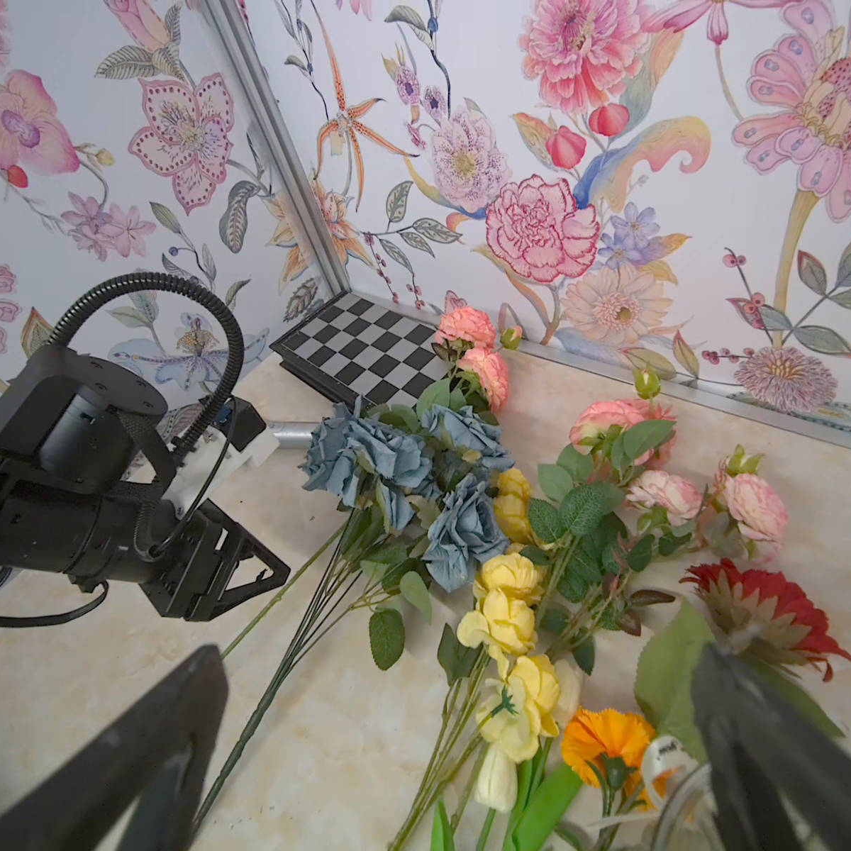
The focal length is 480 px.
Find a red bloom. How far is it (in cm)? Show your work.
Location: (764, 613)
Opposite edges: (738, 644), (799, 586)
Size in the image = √((799 - 738)² + (644 - 586)²) = 84 px
True size ≈ 5.7 cm
Depth = focal length · true size / size in the image = 480 · 5.7 / 84 = 32.6 cm
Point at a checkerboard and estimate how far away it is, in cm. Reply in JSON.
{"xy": [357, 349], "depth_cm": 70.7}
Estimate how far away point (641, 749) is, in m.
0.320
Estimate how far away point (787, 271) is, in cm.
43.9
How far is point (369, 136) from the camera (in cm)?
64.2
